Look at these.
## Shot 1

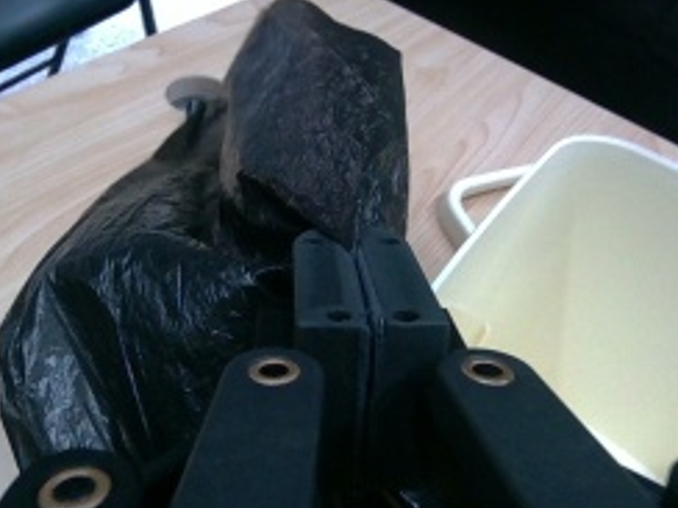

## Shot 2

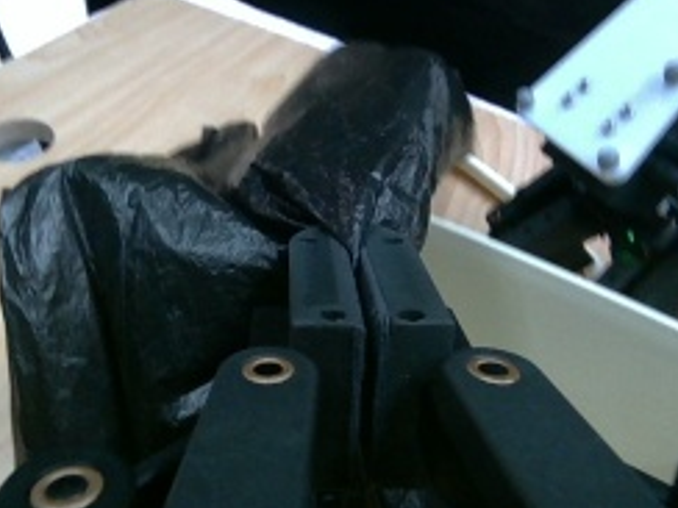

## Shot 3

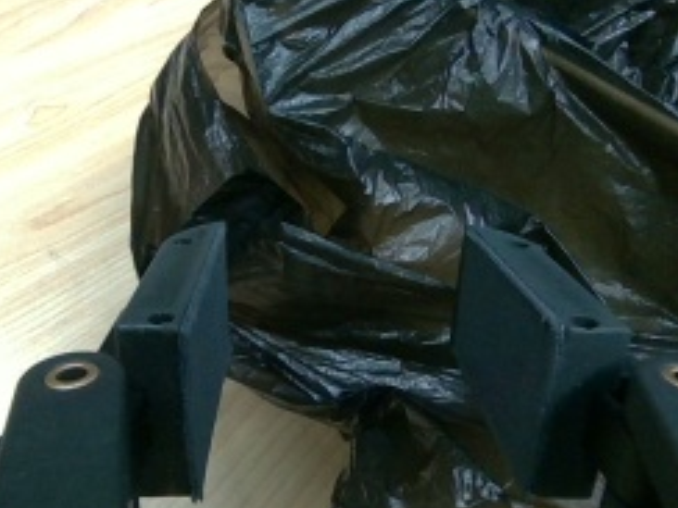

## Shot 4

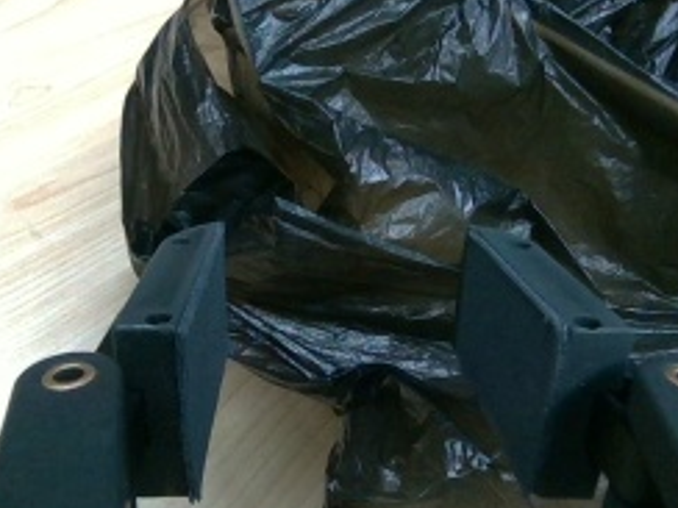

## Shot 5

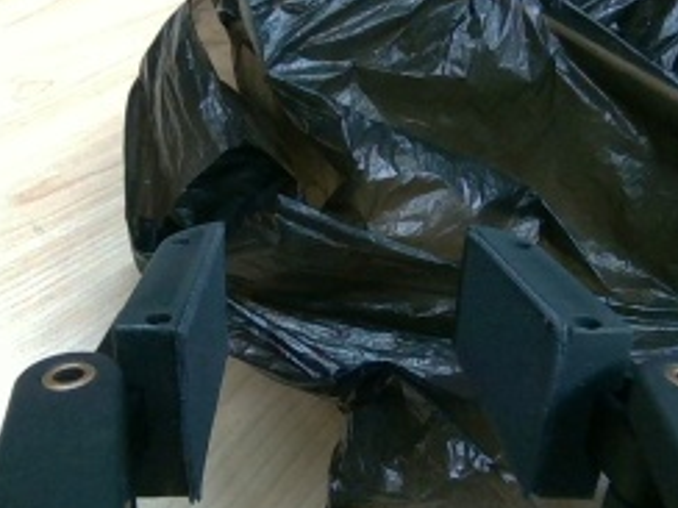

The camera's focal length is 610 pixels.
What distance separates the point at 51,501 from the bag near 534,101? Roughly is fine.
They're about 13 centimeters apart.
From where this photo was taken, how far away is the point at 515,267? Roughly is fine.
9 centimeters or so.
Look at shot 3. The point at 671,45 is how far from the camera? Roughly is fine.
The point at 671,45 sits about 19 centimeters away.
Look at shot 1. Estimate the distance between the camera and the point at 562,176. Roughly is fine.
I'd say 24 centimeters.
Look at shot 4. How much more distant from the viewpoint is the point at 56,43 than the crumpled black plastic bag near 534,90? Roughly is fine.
It's 15 centimeters farther away.
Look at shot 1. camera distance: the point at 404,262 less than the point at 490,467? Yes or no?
no
